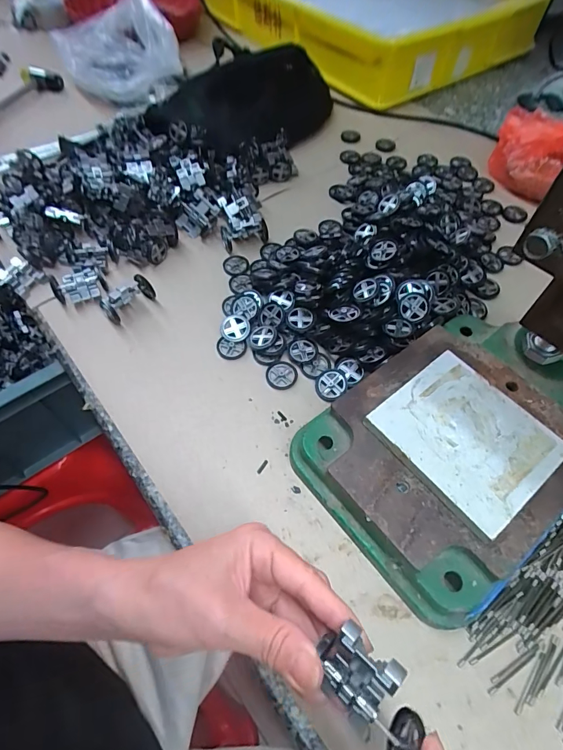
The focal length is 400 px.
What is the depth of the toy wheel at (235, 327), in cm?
38.1
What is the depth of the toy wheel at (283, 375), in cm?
36.1
